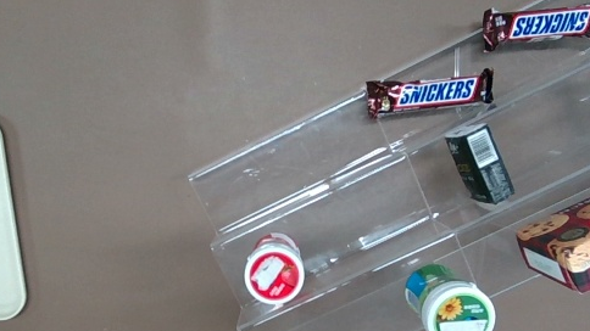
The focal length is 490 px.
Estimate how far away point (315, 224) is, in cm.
58.2
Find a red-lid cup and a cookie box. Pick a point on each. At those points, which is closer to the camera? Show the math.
Red-lid cup: at (274, 275), depth ≈ 40.6 cm
Cookie box: at (586, 245), depth ≈ 36.0 cm
Depths: 36.0 < 40.6
Closer to the camera: cookie box
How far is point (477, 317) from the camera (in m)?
0.349
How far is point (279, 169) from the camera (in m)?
0.570
